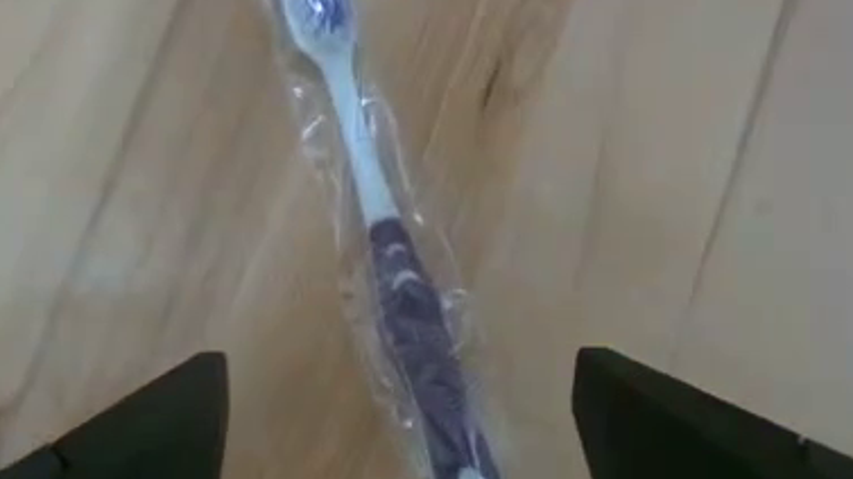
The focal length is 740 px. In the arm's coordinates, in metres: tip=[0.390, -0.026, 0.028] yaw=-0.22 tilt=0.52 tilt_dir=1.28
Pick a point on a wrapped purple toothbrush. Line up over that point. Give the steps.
Wrapped purple toothbrush: at (385, 242)
Where the gripper would land: (389, 375)
Offset right in the picture ≈ -0.001 m
Offset up in the picture ≈ 0.026 m
Picture right, in the arm's axes = (cos(yaw), sin(yaw)) = (cos(-0.22), sin(-0.22)) = (0.976, -0.218)
Picture up, in the arm's axes = (-sin(yaw), cos(yaw)) = (0.218, 0.976)
Move = offset right × picture right + offset up × picture up = -0.001 × (0.976, -0.218) + 0.026 × (0.218, 0.976) = (0.005, 0.026) m
New position = tip + move = (0.390, -0.026) + (0.005, 0.026) = (0.395, 0.000) m
Length of the move = √(0.005² + 0.026²) = 0.026 m
Already lined up (within 0.02 m)? 0.026 ≥ 0.02, so no
